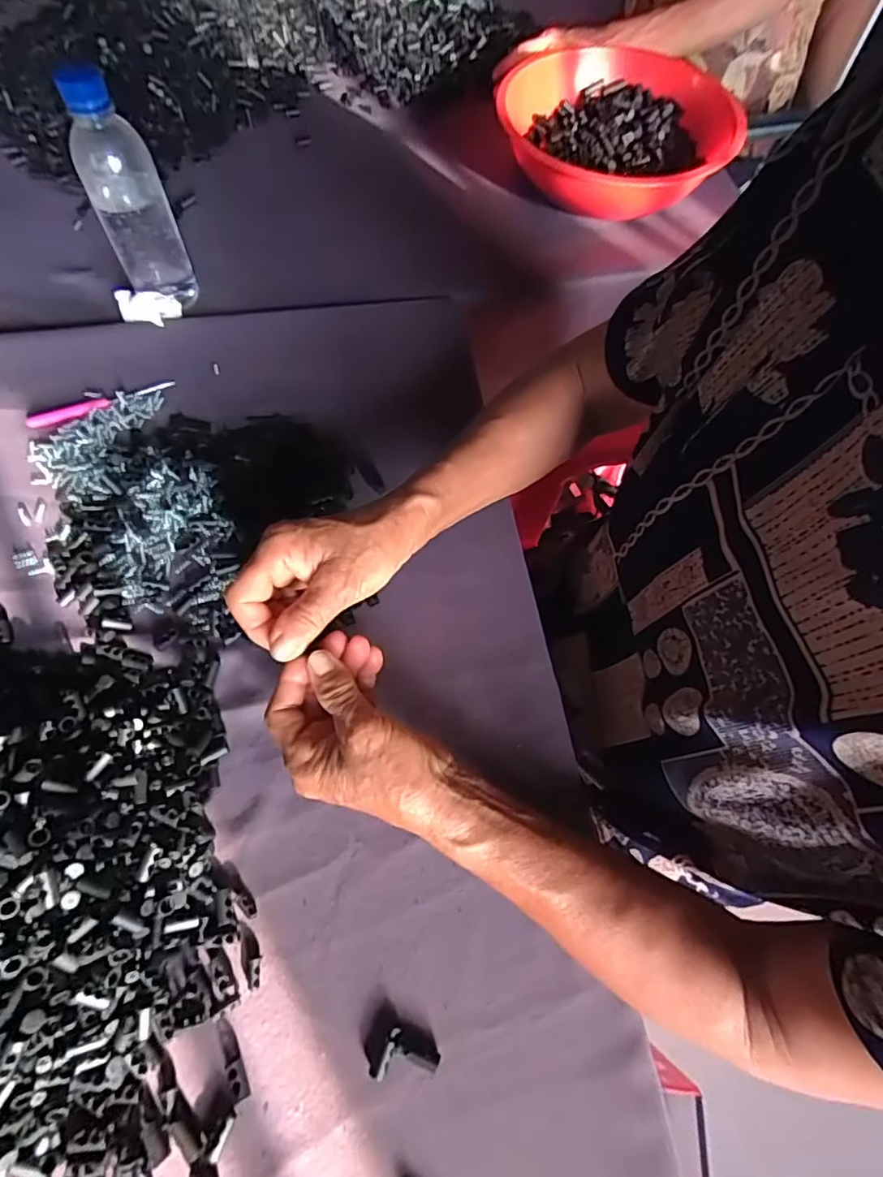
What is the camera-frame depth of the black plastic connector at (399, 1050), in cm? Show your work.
Edge pixels: (370, 1066), (439, 1065)
True size across the view ≈ 3.7 cm
Apparent size = √((439 - 370)² + (1066 - 1065)²) = 69 px
Focal length ≈ 540 px
Depth = focal length × true size / apparent size = 540 × 3.7 / 69 = 29.0 cm
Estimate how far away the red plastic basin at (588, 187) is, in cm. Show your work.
Edge pixels: (497, 117), (746, 117)
True size across the view ≈ 28.1 cm
Apparent size = 746 - 497 = 249 px
Depth = focal length × true size / apparent size = 540 × 28.1 / 249 = 60.9 cm
